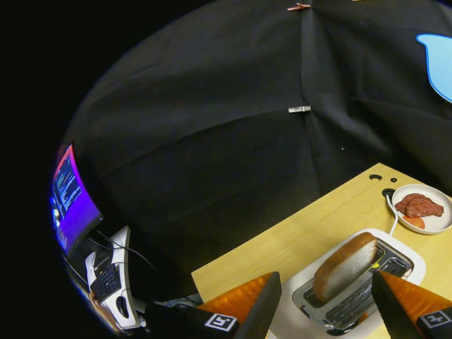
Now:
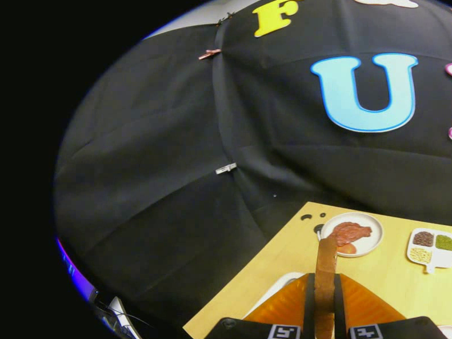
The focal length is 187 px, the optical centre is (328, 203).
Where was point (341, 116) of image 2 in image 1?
[443, 87]
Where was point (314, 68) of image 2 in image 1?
[420, 38]
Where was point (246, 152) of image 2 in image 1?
[325, 99]
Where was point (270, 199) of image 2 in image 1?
[336, 151]
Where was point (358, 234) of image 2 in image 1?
[430, 209]
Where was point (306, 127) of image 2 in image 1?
[403, 86]
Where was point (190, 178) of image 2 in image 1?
[257, 110]
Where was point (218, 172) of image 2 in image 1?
[290, 111]
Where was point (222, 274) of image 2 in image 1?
[259, 218]
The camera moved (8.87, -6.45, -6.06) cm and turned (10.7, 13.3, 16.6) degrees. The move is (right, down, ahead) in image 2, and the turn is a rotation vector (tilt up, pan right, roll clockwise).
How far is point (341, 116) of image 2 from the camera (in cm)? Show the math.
In image 1: (443, 87)
Lens distortion: too large to triangulate
Depth ~ 57.4 cm
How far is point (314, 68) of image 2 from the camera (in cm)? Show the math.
In image 1: (420, 38)
Lens distortion: too large to triangulate
Depth ~ 48.3 cm
